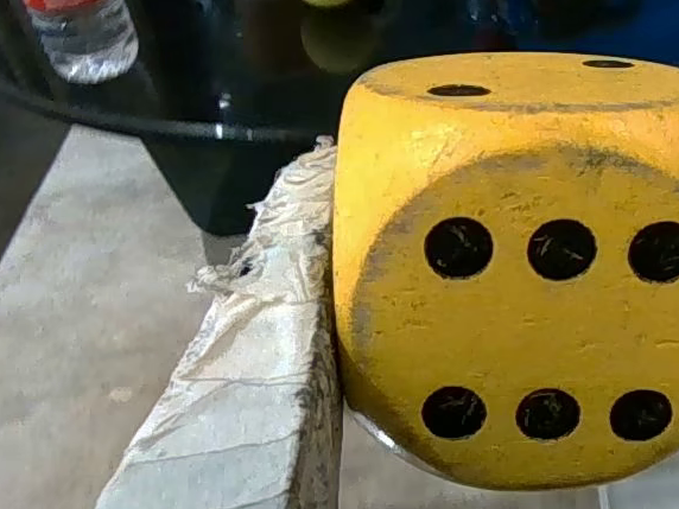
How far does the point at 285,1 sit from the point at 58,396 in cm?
56.3

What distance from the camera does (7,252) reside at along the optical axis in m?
1.193

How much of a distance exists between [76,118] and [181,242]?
55.8 cm

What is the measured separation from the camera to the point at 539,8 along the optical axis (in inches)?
24.41

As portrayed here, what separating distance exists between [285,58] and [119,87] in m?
0.127

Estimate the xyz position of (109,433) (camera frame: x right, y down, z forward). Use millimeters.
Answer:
(-254, 202, 927)

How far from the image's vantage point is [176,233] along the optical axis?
116.1 centimetres

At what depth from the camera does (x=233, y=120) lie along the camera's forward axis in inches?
21.88

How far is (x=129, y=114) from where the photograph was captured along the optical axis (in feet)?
1.914

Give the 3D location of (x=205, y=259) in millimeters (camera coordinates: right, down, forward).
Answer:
(-180, 6, 1106)

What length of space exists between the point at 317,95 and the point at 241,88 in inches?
2.43

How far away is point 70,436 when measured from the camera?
3.067 ft

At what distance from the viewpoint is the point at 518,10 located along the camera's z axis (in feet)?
2.037

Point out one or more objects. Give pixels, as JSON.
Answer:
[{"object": "yellow die", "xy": [547, 263]}]

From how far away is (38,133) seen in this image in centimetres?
141.7
